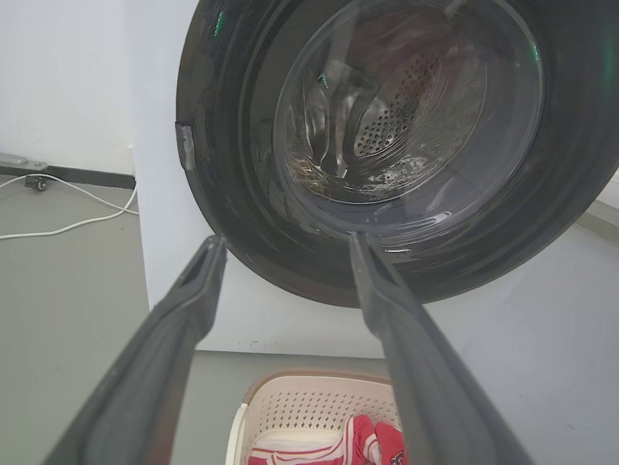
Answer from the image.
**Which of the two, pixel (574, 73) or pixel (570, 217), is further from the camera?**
Pixel (570, 217)

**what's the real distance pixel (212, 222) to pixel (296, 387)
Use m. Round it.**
0.29 m

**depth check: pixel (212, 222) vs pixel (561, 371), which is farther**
Pixel (561, 371)

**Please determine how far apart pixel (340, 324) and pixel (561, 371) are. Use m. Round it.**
0.59 m

